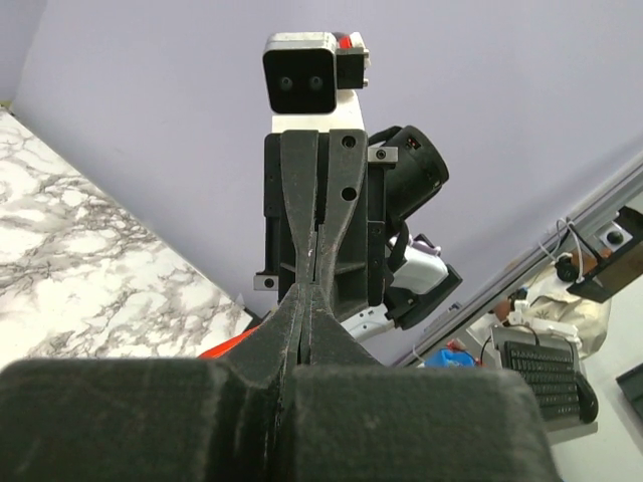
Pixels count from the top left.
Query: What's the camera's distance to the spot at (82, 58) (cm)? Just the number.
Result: 79.9
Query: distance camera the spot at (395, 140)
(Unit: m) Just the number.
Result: 0.308
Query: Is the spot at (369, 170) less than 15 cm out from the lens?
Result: no
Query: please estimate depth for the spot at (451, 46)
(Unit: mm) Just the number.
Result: 650
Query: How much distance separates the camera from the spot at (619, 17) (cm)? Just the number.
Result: 58.9
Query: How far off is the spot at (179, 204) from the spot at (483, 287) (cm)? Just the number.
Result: 66.9
